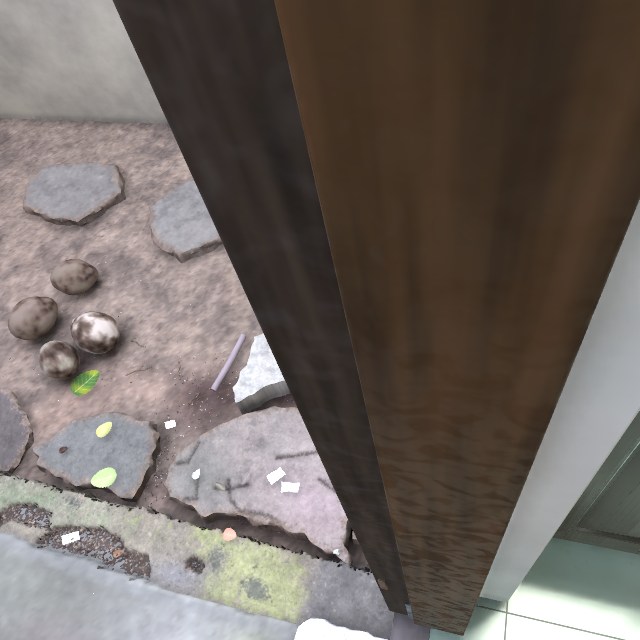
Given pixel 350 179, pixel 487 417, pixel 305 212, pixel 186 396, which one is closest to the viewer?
pixel 350 179

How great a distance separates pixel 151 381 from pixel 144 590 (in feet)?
1.895

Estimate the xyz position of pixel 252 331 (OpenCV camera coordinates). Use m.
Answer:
(-0.198, 0.034, 1.765)

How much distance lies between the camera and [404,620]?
45.39 inches

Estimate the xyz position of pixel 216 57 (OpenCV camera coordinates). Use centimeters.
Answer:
(-2.9, -7.4, 16.9)

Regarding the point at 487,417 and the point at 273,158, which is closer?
the point at 273,158

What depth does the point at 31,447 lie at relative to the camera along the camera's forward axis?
1.673 metres

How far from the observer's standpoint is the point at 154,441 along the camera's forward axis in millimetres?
1587

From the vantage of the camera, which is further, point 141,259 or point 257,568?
point 141,259

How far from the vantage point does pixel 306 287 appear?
0.846 feet

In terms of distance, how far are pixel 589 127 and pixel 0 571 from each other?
1.662 metres

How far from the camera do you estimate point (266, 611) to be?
51.49 inches

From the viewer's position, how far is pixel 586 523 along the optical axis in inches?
41.09

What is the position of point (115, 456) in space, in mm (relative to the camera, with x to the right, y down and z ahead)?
(-538, 359, 1579)

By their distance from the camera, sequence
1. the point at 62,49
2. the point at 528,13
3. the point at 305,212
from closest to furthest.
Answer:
the point at 528,13, the point at 305,212, the point at 62,49

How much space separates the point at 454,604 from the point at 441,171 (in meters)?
0.799

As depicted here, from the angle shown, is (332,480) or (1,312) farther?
(1,312)

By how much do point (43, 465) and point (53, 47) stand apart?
1.506 metres

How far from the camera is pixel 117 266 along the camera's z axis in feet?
6.543

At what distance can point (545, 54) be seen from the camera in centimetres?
13.2

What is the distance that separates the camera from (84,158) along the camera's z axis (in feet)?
7.629

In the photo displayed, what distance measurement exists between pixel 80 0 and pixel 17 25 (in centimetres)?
32.0

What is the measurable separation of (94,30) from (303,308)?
7.178ft
